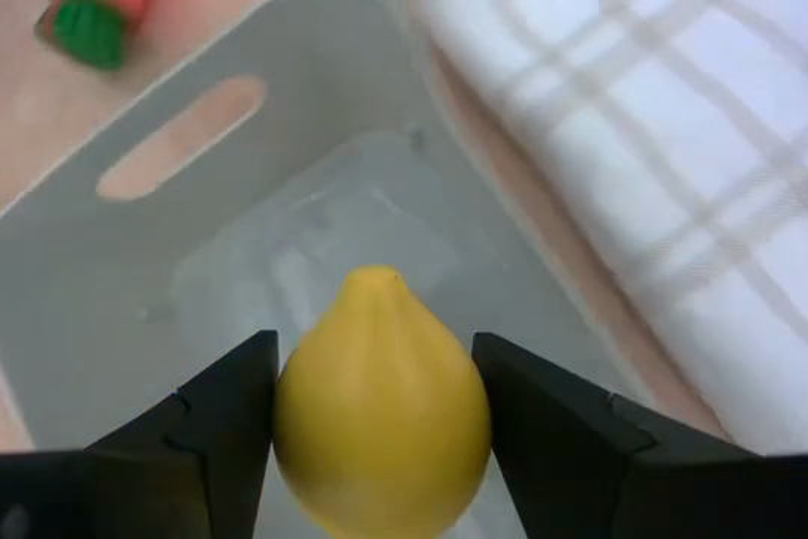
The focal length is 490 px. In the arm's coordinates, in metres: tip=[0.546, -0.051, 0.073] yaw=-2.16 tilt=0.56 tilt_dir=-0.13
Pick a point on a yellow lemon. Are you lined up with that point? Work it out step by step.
Yellow lemon: pixel (377, 393)
Where the gripper would land: (383, 358)
Gap right in the picture ≈ 0.005 m
Gap up in the picture ≈ -0.005 m
Picture right, in the arm's axes = (cos(yaw), sin(yaw)) = (cos(-2.16), sin(-2.16)) = (-0.556, -0.831)
Picture up, in the arm's axes = (-sin(yaw), cos(yaw)) = (0.831, -0.556)
Move = gap right × picture right + gap up × picture up = 0.005 × (-0.556, -0.831) + (-0.005) × (0.831, -0.556) = (-0.007, -0.001) m
Goal = tip + move = (0.546, -0.051) + (-0.007, -0.001) = (0.539, -0.052) m
Distance to move = √((-0.007)² + (-0.001)²) = 0.007 m
Lined up (within 0.02 m)? 0.007 < 0.02, so yes
